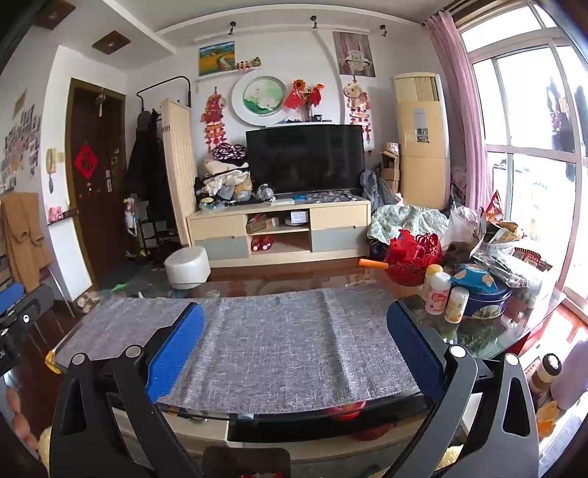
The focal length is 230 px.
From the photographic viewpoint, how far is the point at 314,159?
1961 mm

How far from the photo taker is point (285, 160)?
194.9 centimetres

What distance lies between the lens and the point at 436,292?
467 millimetres

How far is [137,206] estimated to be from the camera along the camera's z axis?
1.996m

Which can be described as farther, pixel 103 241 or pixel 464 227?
pixel 103 241

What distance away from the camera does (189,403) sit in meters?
0.302

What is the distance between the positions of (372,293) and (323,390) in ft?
1.168

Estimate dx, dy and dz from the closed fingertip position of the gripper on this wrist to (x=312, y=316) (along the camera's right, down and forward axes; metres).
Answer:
(0.046, 0.154, 0.426)

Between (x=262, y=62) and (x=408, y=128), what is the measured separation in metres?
1.556

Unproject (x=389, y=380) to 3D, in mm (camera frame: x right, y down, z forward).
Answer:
(177, 255, 332)

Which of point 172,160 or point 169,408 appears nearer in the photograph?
point 169,408

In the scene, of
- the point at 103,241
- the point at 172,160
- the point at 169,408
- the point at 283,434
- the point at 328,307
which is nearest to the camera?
the point at 169,408

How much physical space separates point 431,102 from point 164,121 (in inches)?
86.57

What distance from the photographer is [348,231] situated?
174.3 centimetres

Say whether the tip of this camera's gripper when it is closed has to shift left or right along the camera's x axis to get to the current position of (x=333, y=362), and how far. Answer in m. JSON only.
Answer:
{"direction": "right", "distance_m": 0.079}

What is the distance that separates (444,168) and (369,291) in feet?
5.252

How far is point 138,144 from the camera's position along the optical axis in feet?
5.829

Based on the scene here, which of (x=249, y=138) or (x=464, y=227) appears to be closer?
(x=464, y=227)

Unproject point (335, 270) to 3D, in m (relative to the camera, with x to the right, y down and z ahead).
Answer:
(0.319, 0.213, 1.690)

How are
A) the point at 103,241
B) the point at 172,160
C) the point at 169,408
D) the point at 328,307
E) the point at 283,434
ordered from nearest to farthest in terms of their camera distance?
the point at 169,408 → the point at 283,434 → the point at 328,307 → the point at 172,160 → the point at 103,241

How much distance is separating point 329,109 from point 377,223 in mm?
1214

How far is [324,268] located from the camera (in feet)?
5.637

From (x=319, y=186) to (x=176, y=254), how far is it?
135.7 centimetres

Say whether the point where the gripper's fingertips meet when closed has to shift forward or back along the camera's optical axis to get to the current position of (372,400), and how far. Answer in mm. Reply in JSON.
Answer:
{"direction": "forward", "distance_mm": 169}

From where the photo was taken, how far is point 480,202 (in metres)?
1.327

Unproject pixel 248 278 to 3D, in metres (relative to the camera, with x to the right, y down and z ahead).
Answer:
(-0.341, 0.275, 1.681)

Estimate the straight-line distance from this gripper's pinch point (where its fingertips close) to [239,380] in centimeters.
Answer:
34.8
